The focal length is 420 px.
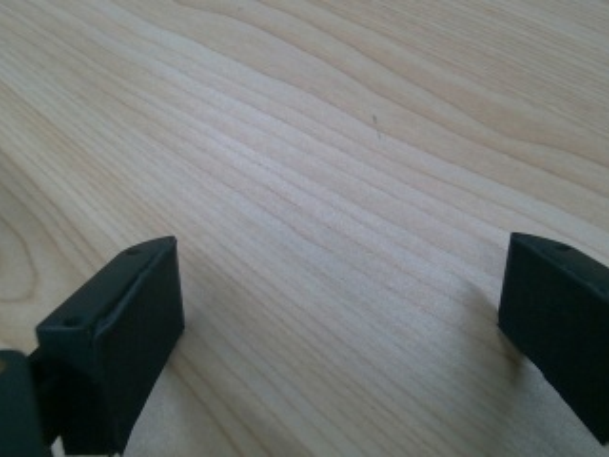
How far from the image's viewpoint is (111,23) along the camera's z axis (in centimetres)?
15.8

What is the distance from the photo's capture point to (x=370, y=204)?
118mm

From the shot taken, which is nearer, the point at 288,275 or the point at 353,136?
the point at 288,275

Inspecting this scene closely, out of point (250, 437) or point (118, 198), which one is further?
point (118, 198)

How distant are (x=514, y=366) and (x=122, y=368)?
3.33 inches

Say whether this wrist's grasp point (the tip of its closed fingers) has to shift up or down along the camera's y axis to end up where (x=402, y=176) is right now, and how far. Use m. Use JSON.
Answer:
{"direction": "up", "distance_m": 0.022}

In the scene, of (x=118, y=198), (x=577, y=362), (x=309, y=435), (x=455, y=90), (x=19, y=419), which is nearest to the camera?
(x=19, y=419)

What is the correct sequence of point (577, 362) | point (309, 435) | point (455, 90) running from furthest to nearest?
point (455, 90), point (309, 435), point (577, 362)

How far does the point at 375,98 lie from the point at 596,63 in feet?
0.270

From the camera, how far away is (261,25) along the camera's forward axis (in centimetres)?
15.7

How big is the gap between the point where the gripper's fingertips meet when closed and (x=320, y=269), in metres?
0.008

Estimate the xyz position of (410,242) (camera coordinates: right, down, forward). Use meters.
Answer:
(0.029, 0.004, 0.112)

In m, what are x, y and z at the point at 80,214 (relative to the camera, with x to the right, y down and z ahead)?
(-0.063, -0.004, 0.117)

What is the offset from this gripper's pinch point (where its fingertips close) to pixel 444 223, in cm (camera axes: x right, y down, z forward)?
(2.9, -0.8, 0.2)

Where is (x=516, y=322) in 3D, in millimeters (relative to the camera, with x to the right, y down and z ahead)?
(43, 19, 83)

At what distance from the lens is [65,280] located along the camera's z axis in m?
0.108

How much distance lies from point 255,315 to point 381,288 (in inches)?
1.28

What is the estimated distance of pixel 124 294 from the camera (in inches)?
2.62

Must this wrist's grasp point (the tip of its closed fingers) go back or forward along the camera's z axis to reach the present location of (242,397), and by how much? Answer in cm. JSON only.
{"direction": "back", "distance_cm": 1.9}

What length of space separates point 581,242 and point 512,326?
0.039 m

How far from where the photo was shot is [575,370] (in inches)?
2.65

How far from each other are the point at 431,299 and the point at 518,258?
2.8 centimetres

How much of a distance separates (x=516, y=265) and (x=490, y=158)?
54 mm

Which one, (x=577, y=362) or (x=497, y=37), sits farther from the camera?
(x=497, y=37)

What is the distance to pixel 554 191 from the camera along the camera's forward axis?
0.393 feet

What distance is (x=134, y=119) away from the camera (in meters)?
0.134

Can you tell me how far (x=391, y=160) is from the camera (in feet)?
0.411
